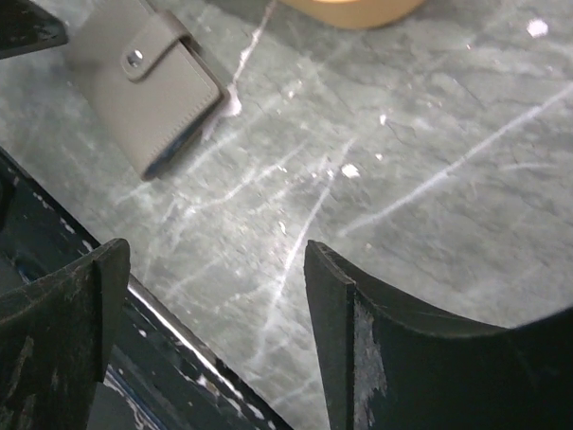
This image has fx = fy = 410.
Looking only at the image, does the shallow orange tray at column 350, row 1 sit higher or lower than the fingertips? In the image, the shallow orange tray at column 350, row 1 appears higher than the fingertips.
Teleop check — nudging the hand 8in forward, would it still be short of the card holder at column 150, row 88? no
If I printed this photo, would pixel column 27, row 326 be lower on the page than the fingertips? Yes.
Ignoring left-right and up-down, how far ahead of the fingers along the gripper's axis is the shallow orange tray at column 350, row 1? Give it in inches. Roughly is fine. About 3in.
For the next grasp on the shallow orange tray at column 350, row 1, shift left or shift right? Hmm, right.
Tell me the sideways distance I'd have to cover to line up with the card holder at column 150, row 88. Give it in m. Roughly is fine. My estimate is 0.04m left.
